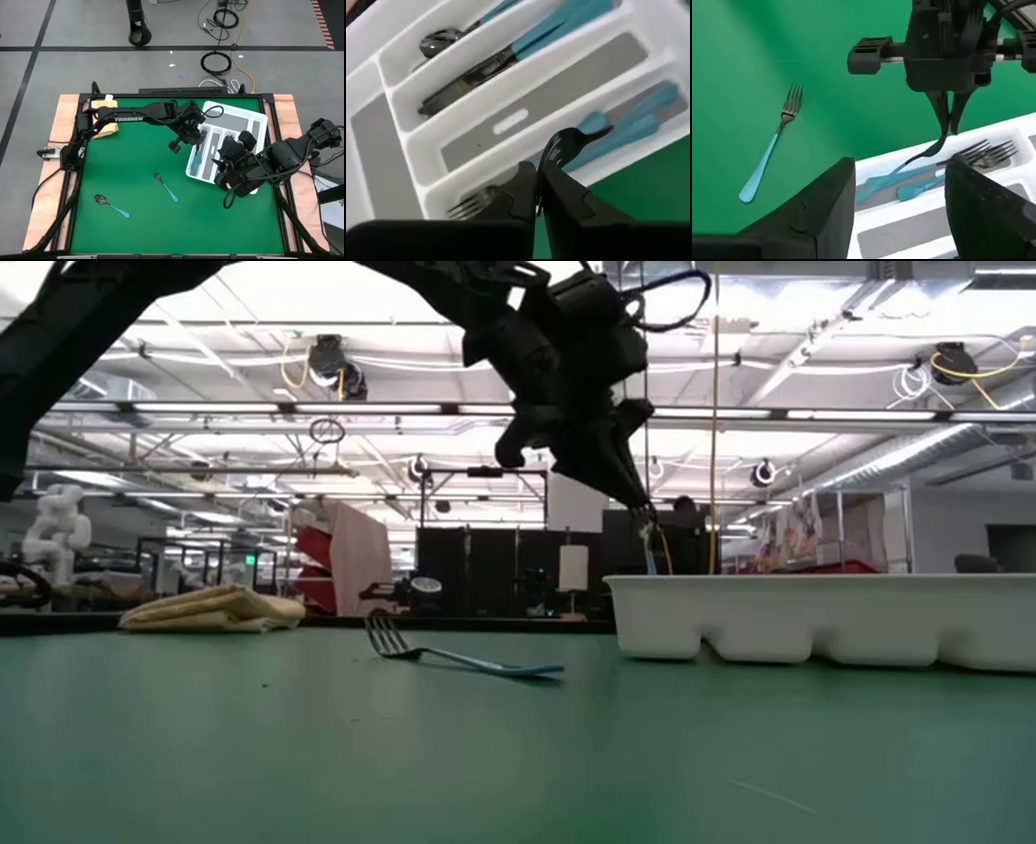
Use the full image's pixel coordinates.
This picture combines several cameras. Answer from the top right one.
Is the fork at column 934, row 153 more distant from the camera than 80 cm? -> no
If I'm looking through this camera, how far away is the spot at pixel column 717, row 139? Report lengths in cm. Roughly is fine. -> 43 cm
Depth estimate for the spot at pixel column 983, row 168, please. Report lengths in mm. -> 428 mm
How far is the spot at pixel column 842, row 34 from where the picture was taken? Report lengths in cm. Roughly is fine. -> 52 cm
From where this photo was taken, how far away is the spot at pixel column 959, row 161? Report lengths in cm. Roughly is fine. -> 43 cm
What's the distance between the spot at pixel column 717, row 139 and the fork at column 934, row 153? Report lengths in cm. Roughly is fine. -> 29 cm
